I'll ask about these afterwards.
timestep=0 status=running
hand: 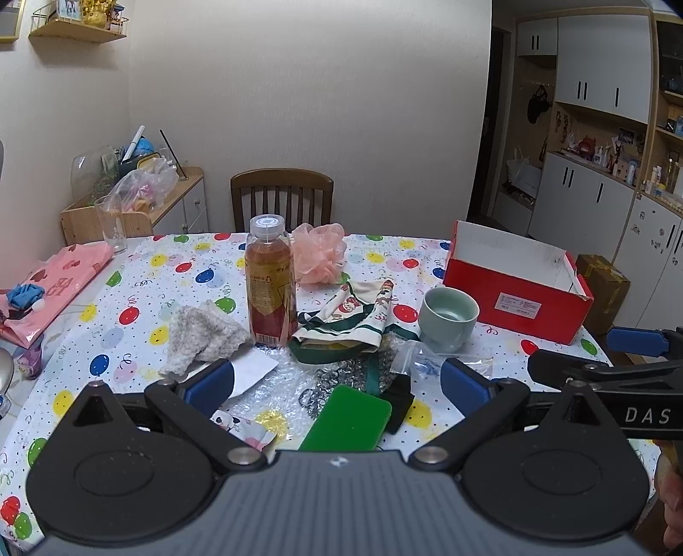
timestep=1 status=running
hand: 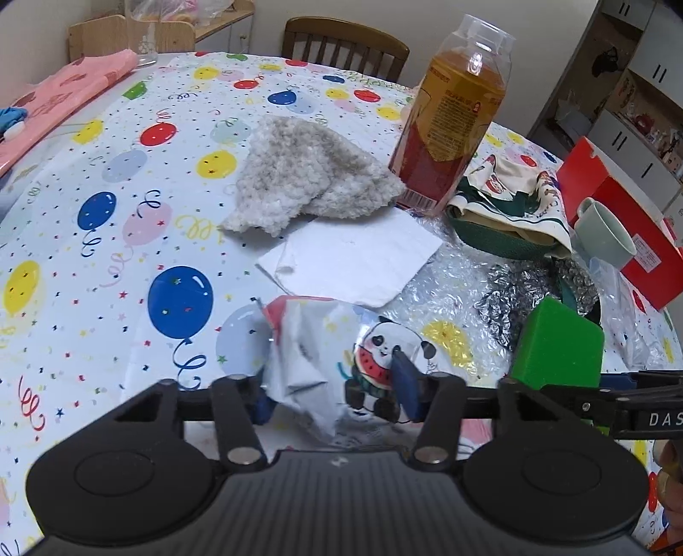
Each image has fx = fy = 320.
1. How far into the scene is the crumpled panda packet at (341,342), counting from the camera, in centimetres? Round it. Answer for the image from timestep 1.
Roughly 14 centimeters.
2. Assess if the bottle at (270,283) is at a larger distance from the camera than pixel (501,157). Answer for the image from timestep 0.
Nope.
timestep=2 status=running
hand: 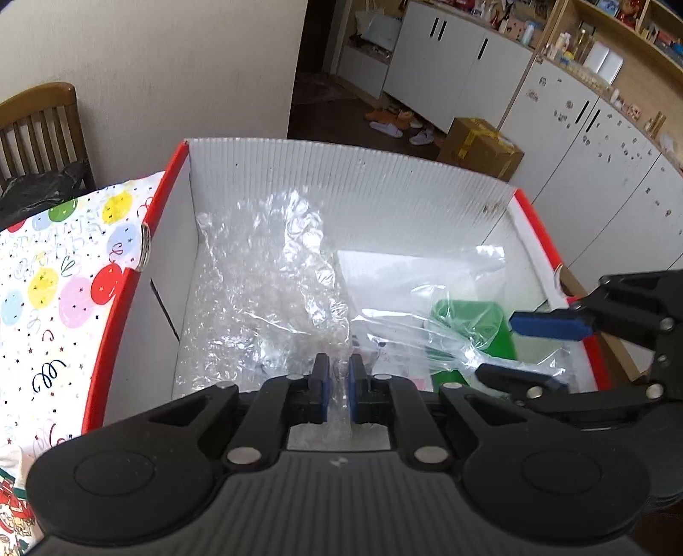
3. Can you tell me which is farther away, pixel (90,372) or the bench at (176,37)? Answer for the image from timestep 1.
Farther: the bench at (176,37)
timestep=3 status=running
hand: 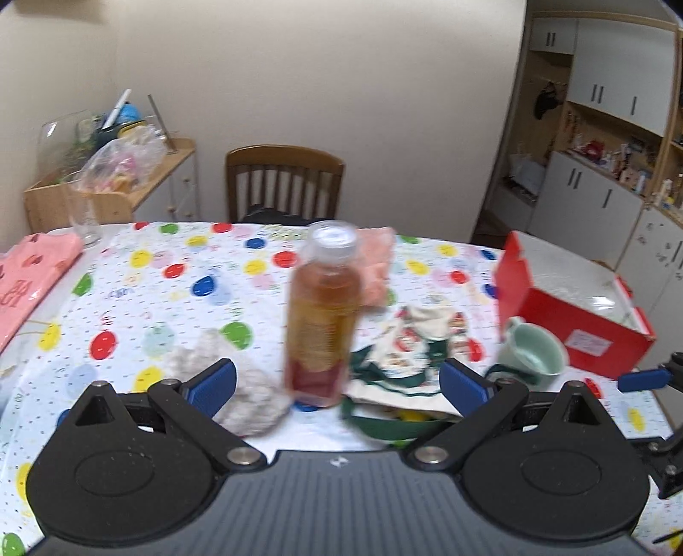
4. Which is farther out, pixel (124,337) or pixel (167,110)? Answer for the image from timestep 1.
Pixel (167,110).
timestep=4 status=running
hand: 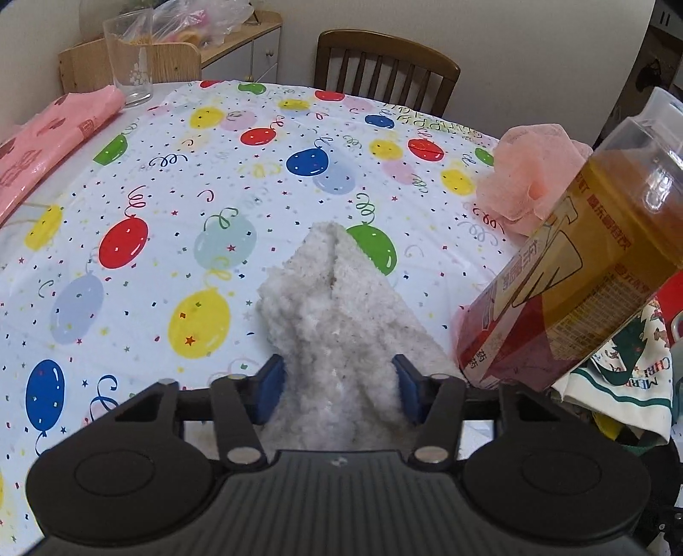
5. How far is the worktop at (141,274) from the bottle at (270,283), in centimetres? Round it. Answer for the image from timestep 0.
roughly 40 centimeters
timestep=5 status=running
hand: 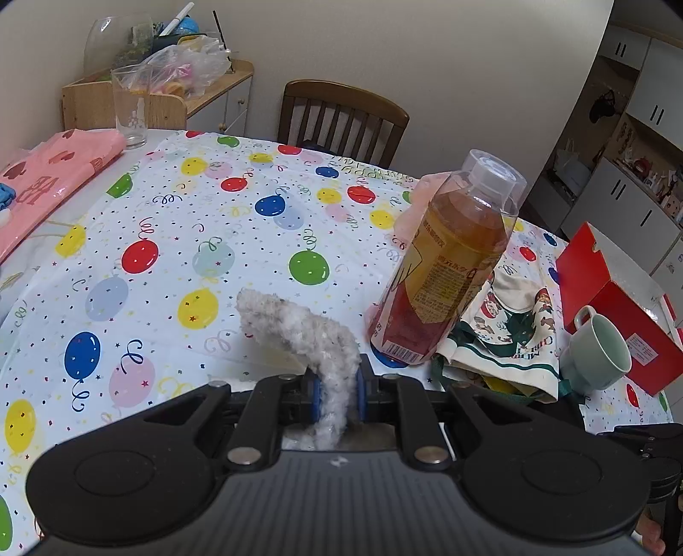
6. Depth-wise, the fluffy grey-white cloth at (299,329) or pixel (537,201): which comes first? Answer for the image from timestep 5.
Should be the fluffy grey-white cloth at (299,329).
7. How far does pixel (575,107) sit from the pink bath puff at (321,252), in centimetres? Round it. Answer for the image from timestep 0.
The distance is about 258 centimeters.
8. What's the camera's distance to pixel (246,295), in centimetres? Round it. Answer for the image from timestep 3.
It's 45 centimeters away.
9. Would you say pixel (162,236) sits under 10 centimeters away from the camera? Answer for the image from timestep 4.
Nope.
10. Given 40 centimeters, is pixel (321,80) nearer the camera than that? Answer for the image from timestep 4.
Nope.
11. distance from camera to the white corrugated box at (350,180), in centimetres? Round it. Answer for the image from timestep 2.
23 centimeters.
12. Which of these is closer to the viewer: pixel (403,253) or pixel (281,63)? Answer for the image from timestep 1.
That's pixel (403,253).
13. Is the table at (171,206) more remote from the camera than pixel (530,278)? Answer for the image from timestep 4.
Yep.
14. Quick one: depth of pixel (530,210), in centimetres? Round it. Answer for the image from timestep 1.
Roughly 31 centimeters.
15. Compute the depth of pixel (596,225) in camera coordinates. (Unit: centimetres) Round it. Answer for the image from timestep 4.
It's roughly 9 centimeters from the lens.
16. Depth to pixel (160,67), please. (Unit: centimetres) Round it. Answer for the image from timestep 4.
Estimated at 37 centimeters.
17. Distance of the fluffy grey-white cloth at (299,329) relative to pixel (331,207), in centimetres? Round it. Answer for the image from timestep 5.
Around 33 centimeters, point to point.
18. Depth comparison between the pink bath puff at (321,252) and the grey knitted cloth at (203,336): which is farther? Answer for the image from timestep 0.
The farther one is the pink bath puff.
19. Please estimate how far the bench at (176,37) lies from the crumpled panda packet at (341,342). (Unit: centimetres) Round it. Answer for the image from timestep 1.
Best guess: 68 centimeters.
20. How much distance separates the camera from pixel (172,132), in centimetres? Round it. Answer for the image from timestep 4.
About 29 centimeters.
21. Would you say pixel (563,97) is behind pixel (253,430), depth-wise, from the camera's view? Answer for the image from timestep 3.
Yep.
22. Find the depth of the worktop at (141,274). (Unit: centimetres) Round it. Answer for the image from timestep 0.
Its depth is about 60 centimeters.
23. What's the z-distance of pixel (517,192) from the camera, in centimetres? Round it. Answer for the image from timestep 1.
Around 34 centimeters.
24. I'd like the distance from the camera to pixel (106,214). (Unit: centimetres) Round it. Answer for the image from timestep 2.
It's 26 centimeters away.
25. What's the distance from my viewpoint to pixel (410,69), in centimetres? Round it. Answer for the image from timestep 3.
99 centimeters.
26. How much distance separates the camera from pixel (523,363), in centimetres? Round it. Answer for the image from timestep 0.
The camera is 44 centimeters from pixel (523,363).
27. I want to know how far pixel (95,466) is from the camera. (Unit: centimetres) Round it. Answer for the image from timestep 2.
Pixel (95,466) sits about 4 centimeters away.
